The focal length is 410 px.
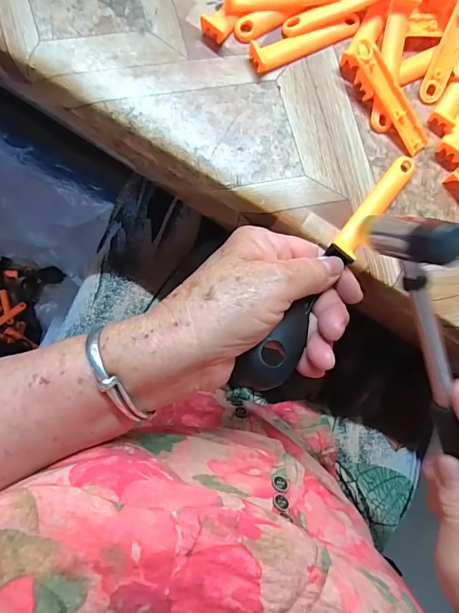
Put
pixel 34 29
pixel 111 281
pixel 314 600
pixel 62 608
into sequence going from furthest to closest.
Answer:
pixel 111 281, pixel 34 29, pixel 314 600, pixel 62 608

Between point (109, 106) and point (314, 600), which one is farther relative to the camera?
point (109, 106)

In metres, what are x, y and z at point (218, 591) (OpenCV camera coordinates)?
(-0.005, 0.125, 0.179)

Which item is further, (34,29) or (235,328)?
(34,29)

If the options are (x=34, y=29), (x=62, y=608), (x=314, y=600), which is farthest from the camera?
(x=34, y=29)

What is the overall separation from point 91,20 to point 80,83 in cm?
4.1

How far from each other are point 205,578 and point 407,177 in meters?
0.25

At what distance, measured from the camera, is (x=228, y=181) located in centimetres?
25.3

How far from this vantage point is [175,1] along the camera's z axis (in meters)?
0.26

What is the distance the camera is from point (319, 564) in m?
0.20

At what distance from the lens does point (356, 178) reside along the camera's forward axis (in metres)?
0.26

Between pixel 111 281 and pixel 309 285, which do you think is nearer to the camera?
pixel 309 285

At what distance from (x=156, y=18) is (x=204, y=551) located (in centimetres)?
29.9

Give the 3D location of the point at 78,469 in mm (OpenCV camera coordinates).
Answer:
(-78, 84, 211)

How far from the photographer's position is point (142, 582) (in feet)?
0.55

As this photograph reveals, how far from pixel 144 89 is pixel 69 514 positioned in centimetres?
23.5

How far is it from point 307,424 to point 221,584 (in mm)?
250

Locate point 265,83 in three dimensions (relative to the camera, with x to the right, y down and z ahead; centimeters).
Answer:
(2.3, -14.2, 26.0)

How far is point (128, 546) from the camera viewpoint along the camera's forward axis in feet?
0.55

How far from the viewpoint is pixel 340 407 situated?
0.43 metres

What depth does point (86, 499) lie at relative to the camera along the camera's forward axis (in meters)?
0.18

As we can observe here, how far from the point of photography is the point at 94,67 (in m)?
0.25

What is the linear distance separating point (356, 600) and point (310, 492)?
96mm
